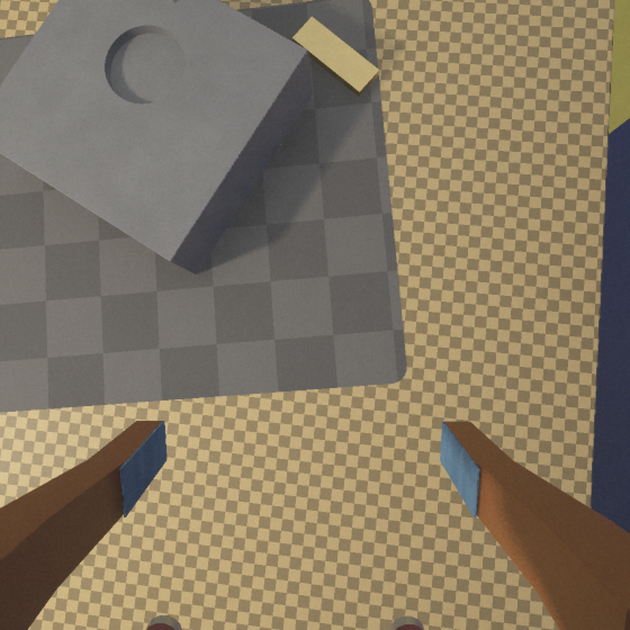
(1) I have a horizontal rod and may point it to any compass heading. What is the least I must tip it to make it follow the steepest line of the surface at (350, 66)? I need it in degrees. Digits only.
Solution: 0
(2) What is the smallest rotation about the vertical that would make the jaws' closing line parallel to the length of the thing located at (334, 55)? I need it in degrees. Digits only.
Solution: 42
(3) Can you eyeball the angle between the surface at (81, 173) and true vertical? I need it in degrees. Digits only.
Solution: 90
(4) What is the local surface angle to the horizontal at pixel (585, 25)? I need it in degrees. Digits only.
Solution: 0
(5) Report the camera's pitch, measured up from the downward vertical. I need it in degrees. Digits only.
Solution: 5
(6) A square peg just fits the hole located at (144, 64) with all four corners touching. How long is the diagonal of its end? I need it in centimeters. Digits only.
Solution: 5
